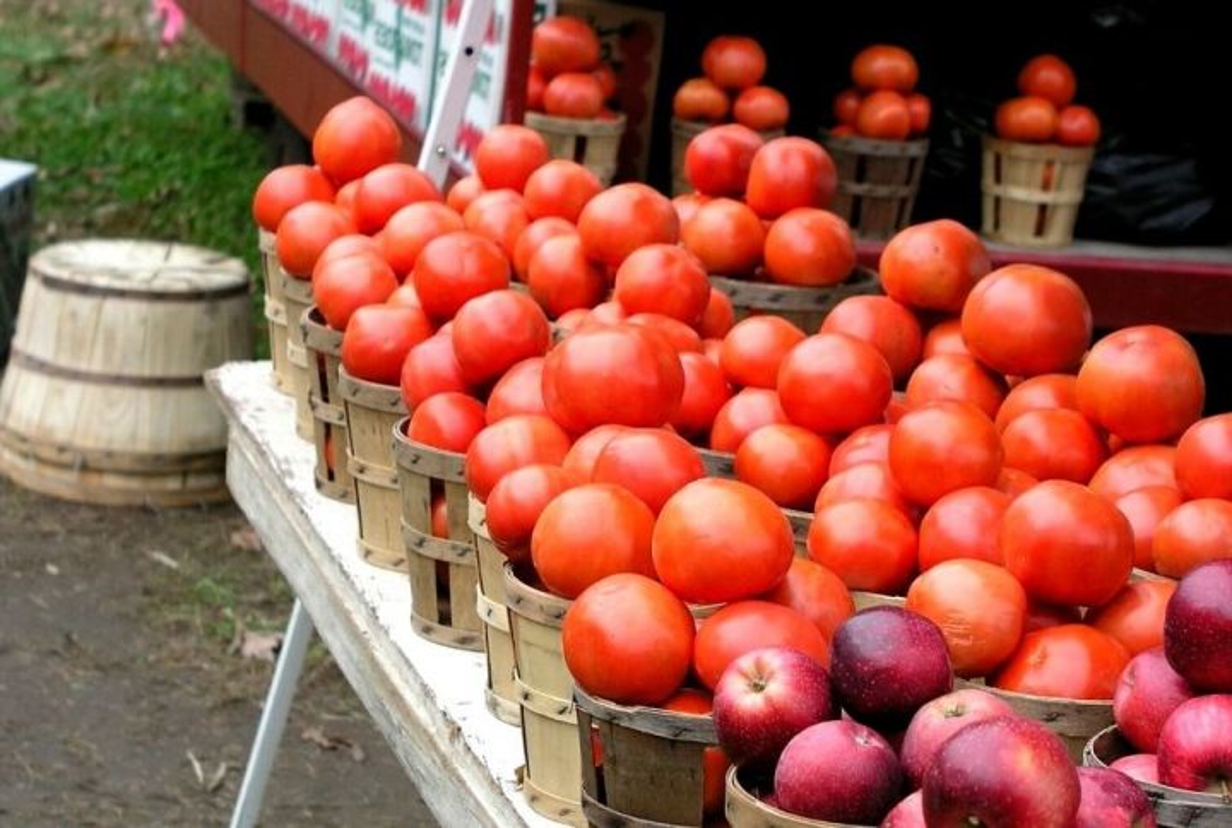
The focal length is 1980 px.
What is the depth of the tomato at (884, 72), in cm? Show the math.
Edges: (849, 69), (919, 69)
Actual span ≈ 16.9 cm
Span in pixels = 919 − 849 = 70 px
Distance = focal length × actual span / span in pixels = 1980 × 16.9 / 70 = 478.0 cm
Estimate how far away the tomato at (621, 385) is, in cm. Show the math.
Edges: (542, 378), (684, 378)
Actual span ≈ 16.7 cm
Span in pixels = 684 − 542 = 142 px
Distance = focal length × actual span / span in pixels = 1980 × 16.7 / 142 = 232.9 cm
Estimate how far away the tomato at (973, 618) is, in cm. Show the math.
Edges: (937, 564), (1008, 658)
Actual span ≈ 11.2 cm
Span in pixels = √((1008 − 937)² + (658 − 564)²) = 118 px
Distance = focal length × actual span / span in pixels = 1980 × 11.2 / 118 = 187.9 cm
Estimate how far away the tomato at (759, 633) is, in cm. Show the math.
Edges: (692, 666), (827, 639)
Actual span ≈ 12.8 cm
Span in pixels = √((827 − 692)² + (666 − 639)²) = 138 px
Distance = focal length × actual span / span in pixels = 1980 × 12.8 / 138 = 183.7 cm
